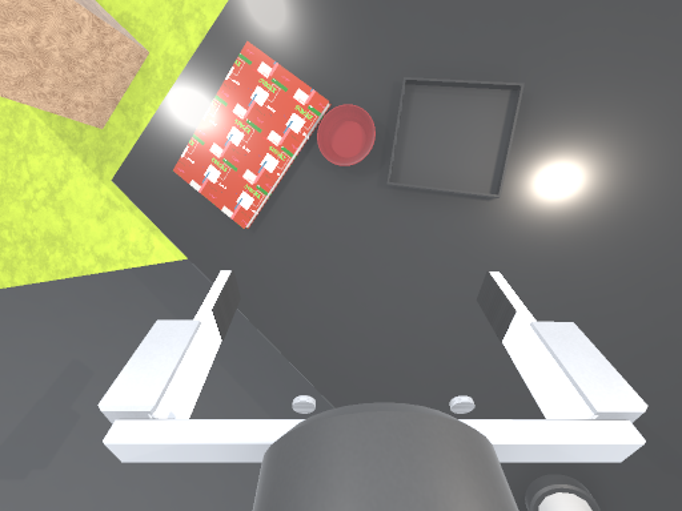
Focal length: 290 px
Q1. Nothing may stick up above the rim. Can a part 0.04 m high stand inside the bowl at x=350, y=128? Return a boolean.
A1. false

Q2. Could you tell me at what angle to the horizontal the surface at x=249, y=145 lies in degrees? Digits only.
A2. 0

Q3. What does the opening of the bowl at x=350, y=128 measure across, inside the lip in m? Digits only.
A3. 0.08

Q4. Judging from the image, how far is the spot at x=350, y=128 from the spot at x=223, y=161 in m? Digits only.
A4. 0.21

